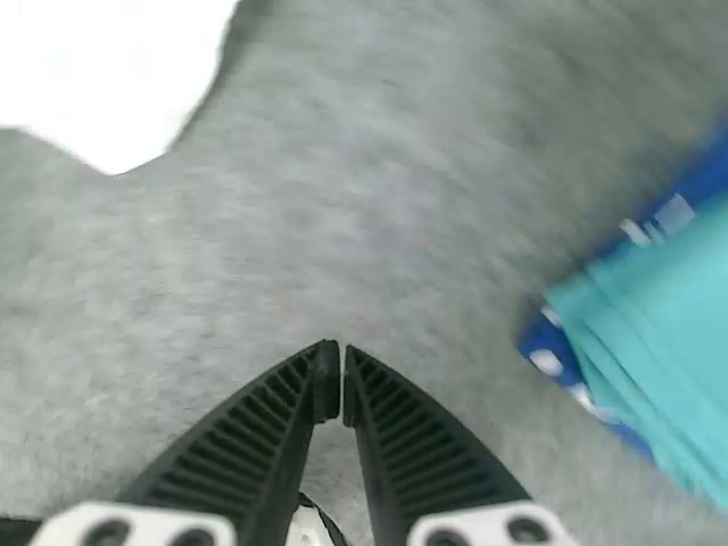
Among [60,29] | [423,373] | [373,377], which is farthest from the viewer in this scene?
[423,373]

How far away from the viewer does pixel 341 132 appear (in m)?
0.207

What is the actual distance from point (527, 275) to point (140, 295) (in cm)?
17.4

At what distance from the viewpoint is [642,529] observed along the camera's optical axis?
0.933 ft

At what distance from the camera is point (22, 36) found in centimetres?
19.6

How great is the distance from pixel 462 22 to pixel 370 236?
0.090 metres

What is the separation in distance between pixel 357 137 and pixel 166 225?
3.56 inches

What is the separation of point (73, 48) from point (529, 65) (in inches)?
6.84

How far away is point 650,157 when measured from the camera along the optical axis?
0.209m

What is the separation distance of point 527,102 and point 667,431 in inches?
5.61

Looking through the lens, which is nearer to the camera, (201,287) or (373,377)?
(373,377)

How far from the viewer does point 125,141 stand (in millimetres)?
210

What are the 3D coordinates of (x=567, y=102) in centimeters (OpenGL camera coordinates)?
(8.1, 6.5, -20.2)

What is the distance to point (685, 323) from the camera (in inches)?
7.68

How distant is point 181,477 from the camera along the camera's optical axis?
8.5cm

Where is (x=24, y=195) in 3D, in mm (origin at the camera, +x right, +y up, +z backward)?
(-142, 31, -219)

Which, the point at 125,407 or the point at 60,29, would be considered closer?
the point at 60,29

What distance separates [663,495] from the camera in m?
0.276

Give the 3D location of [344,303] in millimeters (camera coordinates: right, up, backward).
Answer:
(-7, -16, -234)

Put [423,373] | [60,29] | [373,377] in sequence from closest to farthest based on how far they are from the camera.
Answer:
1. [373,377]
2. [60,29]
3. [423,373]

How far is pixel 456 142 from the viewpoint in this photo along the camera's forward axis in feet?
0.683

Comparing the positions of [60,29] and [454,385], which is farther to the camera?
[454,385]

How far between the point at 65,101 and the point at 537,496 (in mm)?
290
